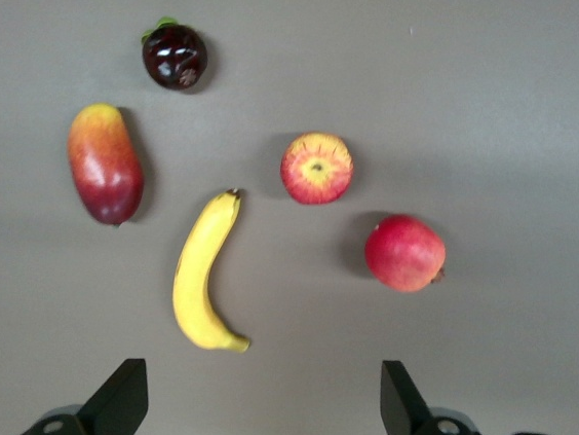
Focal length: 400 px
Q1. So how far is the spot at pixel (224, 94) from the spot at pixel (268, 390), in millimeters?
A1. About 354 millimeters.

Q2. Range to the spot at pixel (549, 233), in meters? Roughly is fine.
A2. The camera is 0.44 meters from the spot at pixel (549, 233).

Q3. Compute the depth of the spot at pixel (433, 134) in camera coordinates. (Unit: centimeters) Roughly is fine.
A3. Estimated at 42 centimeters.

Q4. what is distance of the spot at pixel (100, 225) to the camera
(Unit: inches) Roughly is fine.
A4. Roughly 18 inches from the viewpoint.

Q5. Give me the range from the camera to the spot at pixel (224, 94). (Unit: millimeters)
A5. Roughly 420 millimeters.

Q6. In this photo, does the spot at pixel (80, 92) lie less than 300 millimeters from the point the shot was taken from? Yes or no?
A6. No.

